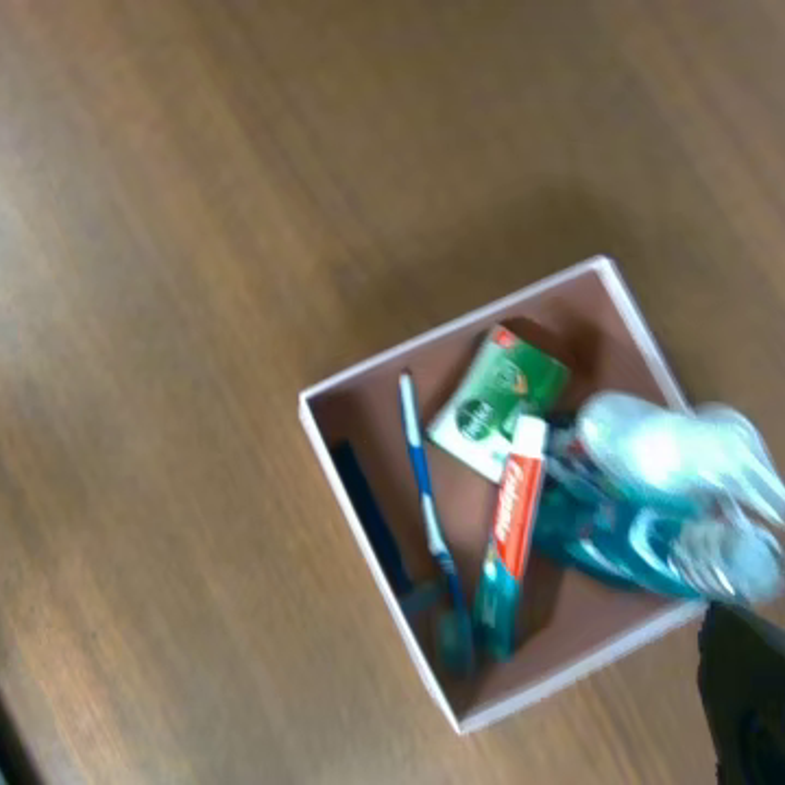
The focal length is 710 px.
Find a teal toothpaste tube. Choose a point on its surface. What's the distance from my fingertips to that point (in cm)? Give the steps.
Where the fingertips would meet: pixel (323, 649), depth ≈ 9.5 cm
Teal toothpaste tube: pixel (522, 478), depth ≈ 42.6 cm
Ahead = object depth − fingertip depth = 42.6 − 9.5 = 33.1 cm
Right of the fingertips ≈ 11.9 cm
Down from the fingertips ≈ 1.9 cm
Distance = √(ahead² + right² + down²) = √(33.1² + 11.9² + 1.9²) = 35.2 cm
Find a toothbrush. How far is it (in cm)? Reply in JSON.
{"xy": [454, 622], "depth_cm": 44.6}
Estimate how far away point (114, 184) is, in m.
0.489
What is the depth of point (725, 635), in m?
0.089
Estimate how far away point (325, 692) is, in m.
0.444
